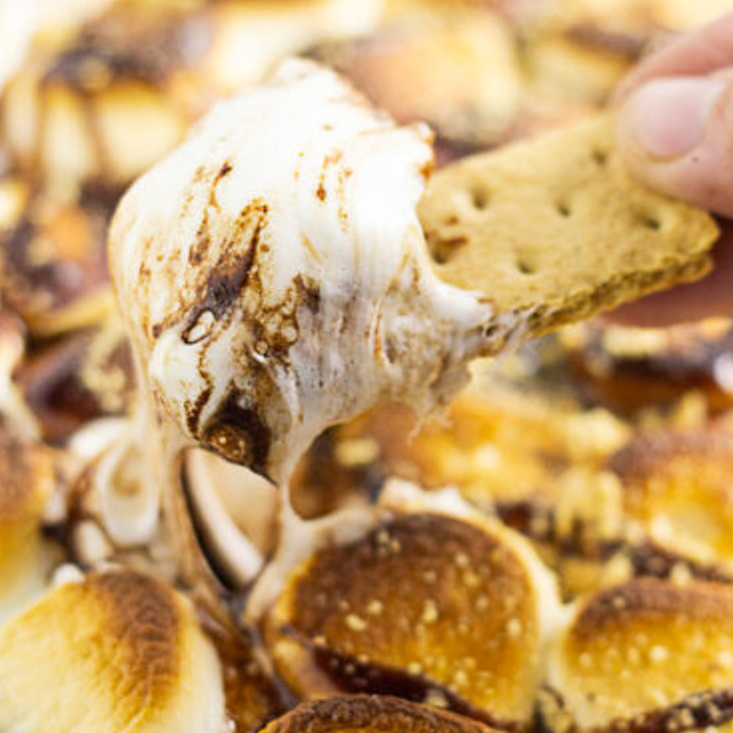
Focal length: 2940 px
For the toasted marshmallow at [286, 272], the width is 1.4 in.
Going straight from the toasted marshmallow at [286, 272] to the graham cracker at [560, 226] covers 1.4 in.
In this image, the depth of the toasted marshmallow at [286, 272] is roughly 10.9 in.
